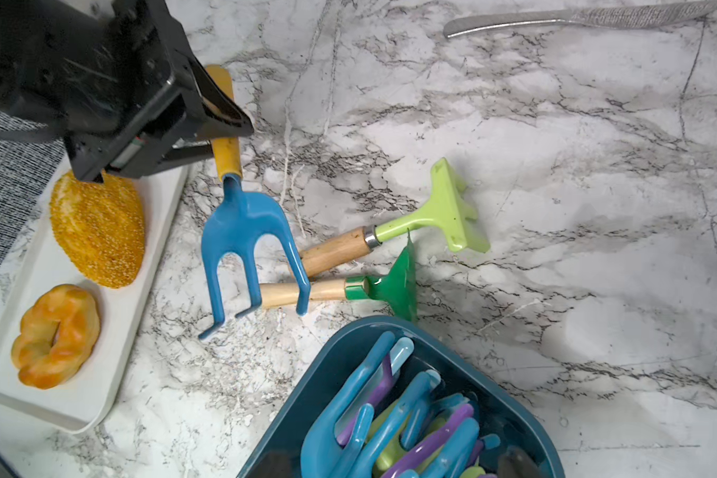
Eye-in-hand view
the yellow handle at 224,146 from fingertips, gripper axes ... 112 mm to the left, 54 mm up and 179 mm forward
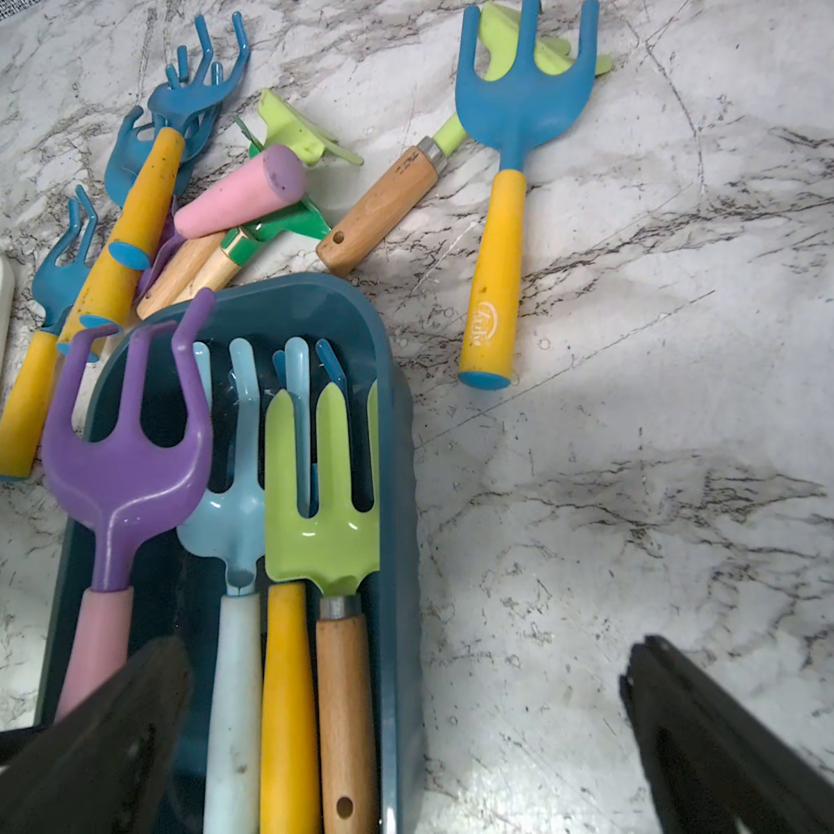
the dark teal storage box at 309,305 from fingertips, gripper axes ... 48 mm to the left, 28 mm up and 156 mm forward
